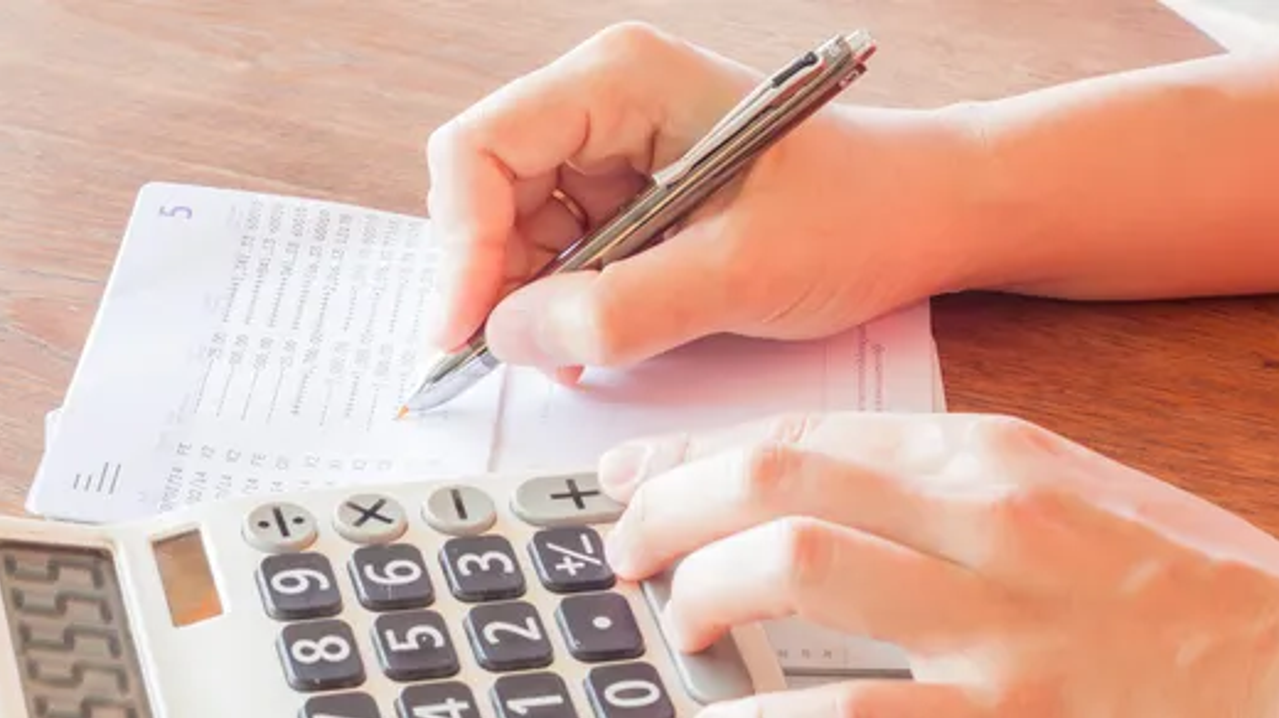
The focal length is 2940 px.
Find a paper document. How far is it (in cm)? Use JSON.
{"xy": [345, 355], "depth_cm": 61.0}
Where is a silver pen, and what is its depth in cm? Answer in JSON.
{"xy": [677, 188], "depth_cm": 59.4}
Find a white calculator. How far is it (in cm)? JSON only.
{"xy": [328, 697], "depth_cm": 50.8}
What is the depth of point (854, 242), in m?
0.611
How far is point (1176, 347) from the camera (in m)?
0.621
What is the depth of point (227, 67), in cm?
69.0
